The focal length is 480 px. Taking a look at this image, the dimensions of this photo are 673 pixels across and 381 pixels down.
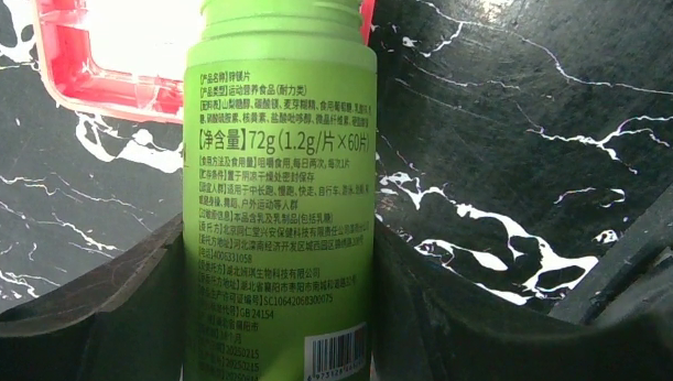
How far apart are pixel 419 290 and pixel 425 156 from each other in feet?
0.32

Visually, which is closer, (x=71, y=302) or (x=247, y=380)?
(x=71, y=302)

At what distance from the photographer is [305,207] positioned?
0.10 metres

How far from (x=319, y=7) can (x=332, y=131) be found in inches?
1.07

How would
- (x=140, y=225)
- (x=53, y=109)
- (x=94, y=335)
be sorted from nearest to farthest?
(x=94, y=335), (x=53, y=109), (x=140, y=225)

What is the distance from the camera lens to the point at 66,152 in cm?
19.9

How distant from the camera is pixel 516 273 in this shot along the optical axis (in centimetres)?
20.5

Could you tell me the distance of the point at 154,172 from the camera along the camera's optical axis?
7.82 inches

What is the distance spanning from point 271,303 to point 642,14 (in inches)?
5.45

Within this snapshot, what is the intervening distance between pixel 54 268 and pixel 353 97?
0.692 feet

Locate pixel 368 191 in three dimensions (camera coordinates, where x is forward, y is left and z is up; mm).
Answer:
(114, -7, 0)

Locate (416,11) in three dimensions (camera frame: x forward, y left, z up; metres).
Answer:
(0.154, -0.026, 0.058)

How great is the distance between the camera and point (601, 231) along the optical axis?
0.622ft

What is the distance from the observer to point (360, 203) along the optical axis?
0.11 meters

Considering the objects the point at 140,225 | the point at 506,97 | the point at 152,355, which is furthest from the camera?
the point at 140,225

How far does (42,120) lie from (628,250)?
244 millimetres

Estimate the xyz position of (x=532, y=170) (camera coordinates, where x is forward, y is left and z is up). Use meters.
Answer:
(0.180, -0.070, 0.008)

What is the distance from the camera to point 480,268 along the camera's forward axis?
0.673ft

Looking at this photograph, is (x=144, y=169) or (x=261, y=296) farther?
(x=144, y=169)

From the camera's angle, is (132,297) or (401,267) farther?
(401,267)

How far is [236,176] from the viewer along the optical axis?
0.10 m

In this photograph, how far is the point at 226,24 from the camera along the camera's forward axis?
100 mm

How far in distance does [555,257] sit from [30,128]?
22.6 cm
